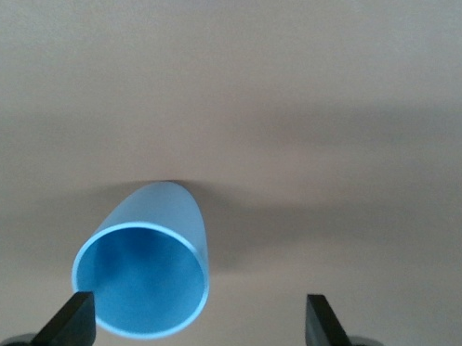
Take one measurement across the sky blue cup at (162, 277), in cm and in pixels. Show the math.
True size ≈ 7.9 cm
Endpoints: (105, 220), (199, 313)
Size in pixels = √((199 - 105)² + (313 - 220)²) = 132 px
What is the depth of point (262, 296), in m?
0.336
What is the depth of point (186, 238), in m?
0.206
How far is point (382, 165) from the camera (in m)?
0.298
